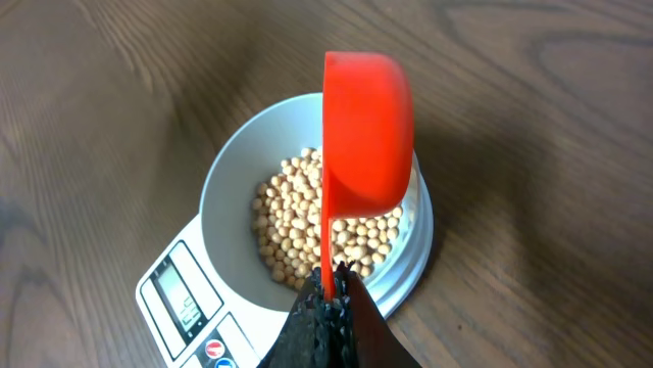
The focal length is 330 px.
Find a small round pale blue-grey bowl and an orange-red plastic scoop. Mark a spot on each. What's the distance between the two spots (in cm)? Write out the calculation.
Small round pale blue-grey bowl: pixel (282, 131), depth ≈ 20.9 cm
Orange-red plastic scoop: pixel (368, 128), depth ≈ 9.5 cm
Difference across the image ≈ 4.2 cm
Depth difference = 20.9 - 9.5 = 11.4 cm
Distance = √(difference across the image² + depth difference²) = √(4.2² + 11.4²) = 12.1 cm
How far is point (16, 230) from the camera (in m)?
0.361
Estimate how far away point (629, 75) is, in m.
0.225
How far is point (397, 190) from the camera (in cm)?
10.0
